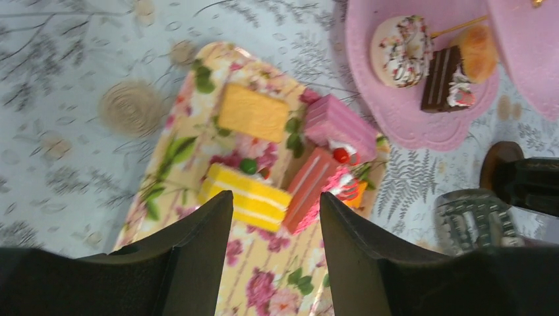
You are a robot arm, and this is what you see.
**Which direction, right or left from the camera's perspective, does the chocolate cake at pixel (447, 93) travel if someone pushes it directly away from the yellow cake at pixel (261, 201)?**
Right.

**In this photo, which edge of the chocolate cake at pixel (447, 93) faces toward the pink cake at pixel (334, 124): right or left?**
Left.

